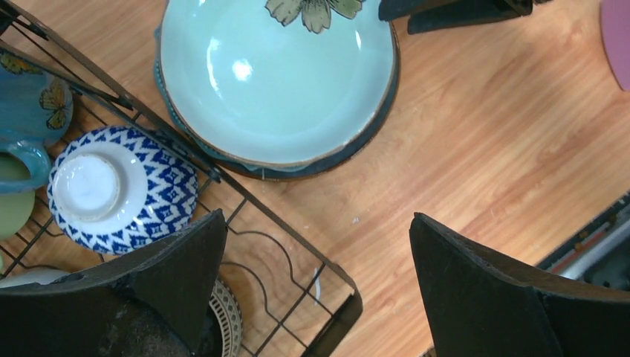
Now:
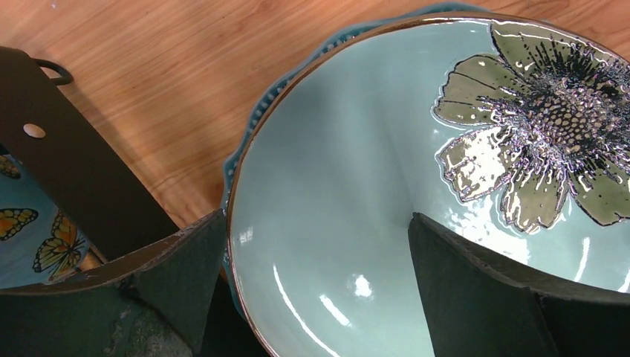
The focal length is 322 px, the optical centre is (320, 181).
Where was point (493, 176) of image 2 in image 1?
[293, 9]
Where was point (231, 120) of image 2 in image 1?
hidden
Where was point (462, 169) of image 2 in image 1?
[279, 9]
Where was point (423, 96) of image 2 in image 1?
out of view
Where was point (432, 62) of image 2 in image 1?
out of view
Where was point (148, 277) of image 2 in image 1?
on the gripper
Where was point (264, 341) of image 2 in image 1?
[191, 127]
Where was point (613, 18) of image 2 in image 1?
out of view
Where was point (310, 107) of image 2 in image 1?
out of view
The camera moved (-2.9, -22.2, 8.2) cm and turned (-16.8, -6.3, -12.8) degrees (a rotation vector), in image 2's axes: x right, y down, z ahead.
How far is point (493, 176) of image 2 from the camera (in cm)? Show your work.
In image 1: (293, 9)
Lens distortion: small
With the camera's turn undone = (293, 9) rotated by (16.8, 6.3, 12.8) degrees = (387, -138)
Disparity in y = -138 - 176 = -314 px
Pixels from centre = -138 - 181 = -319 px
Depth = (focal length * move down - pixels from centre * move ahead) / disparity = (322 * (-22.2) - (-319) * 8.2) / (-314) = (-7148.4 - (-2615.8)) / (-314) = -4532.6 / (-314) = 14.4 cm
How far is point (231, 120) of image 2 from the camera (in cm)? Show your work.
In image 1: hidden, so can't triangulate
Estimated depth ~ 18.8 cm
